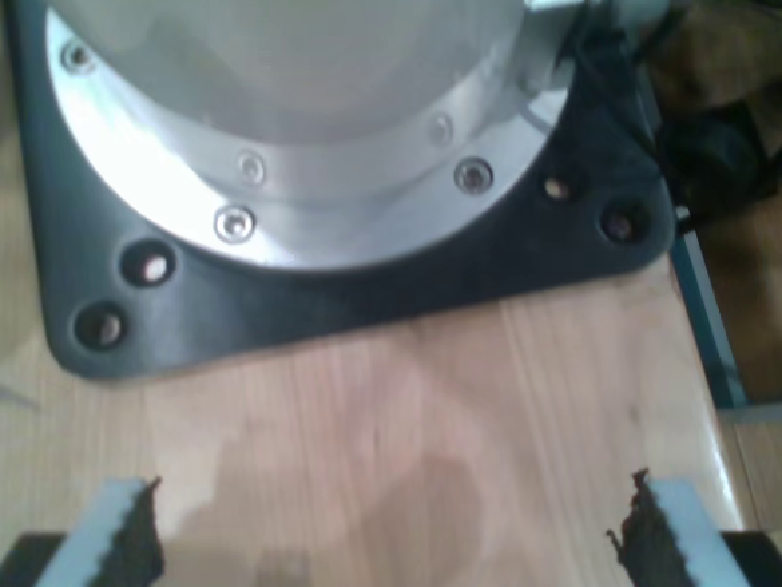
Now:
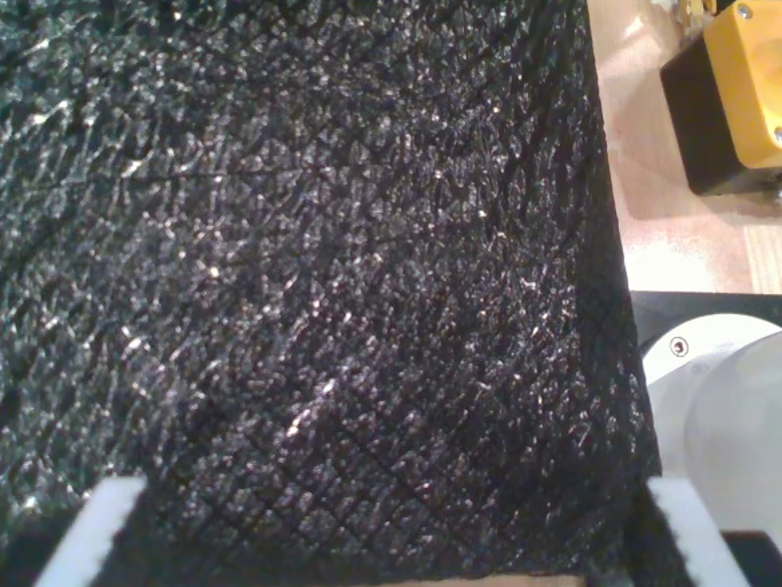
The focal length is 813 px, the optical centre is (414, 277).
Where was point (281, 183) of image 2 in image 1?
out of view
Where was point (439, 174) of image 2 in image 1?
out of view
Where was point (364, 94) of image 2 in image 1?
out of view
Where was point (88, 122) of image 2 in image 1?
out of view
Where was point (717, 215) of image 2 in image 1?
out of view
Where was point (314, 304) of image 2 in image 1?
out of view
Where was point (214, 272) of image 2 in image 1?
out of view
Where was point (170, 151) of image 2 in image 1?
out of view
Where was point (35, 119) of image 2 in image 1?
out of view
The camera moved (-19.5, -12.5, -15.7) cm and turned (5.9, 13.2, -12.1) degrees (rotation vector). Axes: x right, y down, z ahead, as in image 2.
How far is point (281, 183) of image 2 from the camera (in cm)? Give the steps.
Same point in image 1: out of view, so can't triangulate
Depth ≈ 23.1 cm
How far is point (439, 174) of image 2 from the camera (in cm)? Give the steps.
Same point in image 1: out of view, so can't triangulate
Depth ≈ 24.9 cm
